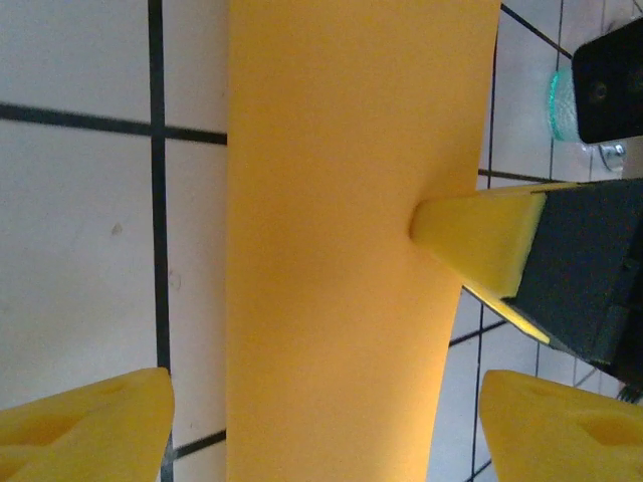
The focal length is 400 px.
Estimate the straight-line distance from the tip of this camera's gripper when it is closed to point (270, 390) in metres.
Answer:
0.045

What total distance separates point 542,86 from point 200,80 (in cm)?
26.5

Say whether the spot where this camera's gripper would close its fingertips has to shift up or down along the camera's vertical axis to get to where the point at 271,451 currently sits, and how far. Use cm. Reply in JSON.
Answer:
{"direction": "down", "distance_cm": 3.8}

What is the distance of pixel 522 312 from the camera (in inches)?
4.72

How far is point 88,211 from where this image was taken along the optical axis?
0.104m

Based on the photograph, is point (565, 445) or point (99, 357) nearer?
point (565, 445)

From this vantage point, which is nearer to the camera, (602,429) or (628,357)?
(602,429)

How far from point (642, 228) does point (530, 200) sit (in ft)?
0.120

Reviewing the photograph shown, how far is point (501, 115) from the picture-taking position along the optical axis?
24.8 cm

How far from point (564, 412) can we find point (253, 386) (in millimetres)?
91

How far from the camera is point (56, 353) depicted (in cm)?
10.2

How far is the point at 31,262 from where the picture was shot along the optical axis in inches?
3.80

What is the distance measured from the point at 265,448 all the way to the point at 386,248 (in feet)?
0.266

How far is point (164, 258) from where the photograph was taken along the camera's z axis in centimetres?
11.8

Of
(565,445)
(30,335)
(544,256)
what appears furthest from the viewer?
(544,256)

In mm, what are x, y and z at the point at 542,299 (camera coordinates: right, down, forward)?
(67, 17, 119)

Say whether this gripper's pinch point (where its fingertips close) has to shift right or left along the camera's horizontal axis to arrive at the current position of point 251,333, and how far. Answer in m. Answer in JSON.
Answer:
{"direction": "left", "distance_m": 0.023}

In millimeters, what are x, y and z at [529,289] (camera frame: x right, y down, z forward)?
(63, 14, 119)

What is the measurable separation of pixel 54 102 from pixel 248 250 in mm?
63

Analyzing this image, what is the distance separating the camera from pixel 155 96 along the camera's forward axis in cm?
11.2

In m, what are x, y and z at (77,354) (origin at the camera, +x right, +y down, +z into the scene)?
(-0.064, 0.030, 0.105)

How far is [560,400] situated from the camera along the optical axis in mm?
74

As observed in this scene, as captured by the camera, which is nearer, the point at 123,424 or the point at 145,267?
the point at 123,424

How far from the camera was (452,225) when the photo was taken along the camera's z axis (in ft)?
0.428

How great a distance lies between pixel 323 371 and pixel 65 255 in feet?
0.283

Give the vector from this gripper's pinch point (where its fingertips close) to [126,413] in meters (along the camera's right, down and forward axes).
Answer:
(-0.037, -0.003, -0.021)

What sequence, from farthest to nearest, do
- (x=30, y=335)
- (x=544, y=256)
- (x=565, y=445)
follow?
(x=544, y=256)
(x=30, y=335)
(x=565, y=445)
